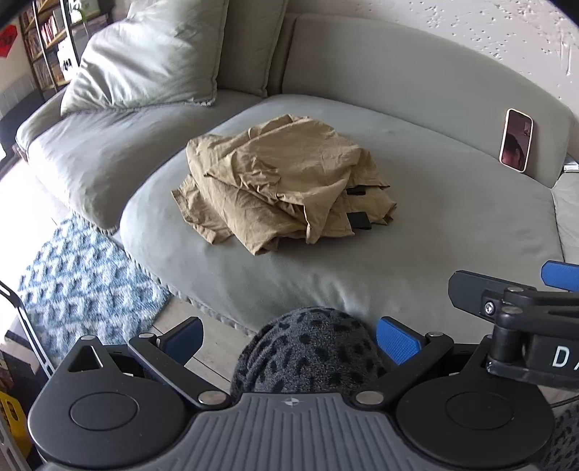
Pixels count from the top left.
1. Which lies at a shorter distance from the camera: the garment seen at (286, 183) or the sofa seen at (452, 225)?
garment
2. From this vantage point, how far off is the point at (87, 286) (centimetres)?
72
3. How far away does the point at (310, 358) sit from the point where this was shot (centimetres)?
21
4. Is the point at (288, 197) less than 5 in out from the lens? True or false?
false
